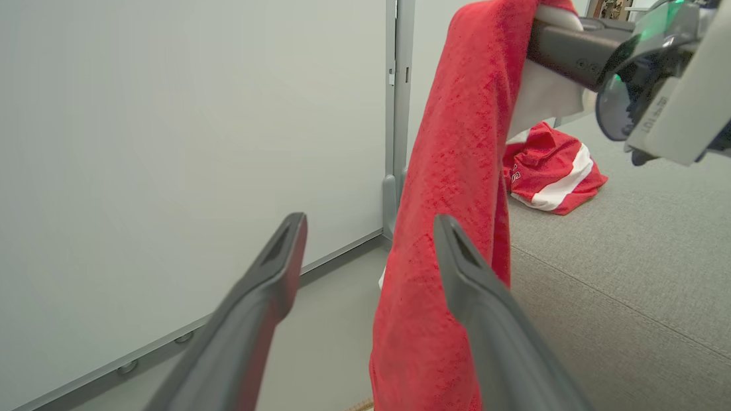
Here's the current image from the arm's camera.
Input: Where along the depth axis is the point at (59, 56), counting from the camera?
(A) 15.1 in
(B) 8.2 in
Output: (A)
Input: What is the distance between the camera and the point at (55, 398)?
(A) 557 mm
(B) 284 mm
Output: (A)
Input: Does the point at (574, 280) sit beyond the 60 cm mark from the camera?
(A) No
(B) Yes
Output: (A)
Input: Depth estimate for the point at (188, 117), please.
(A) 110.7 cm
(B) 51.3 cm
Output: (B)
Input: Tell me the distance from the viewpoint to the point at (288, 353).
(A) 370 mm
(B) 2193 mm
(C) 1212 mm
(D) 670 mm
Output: (D)
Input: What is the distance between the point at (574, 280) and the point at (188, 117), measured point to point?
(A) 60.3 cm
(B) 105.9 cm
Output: (A)
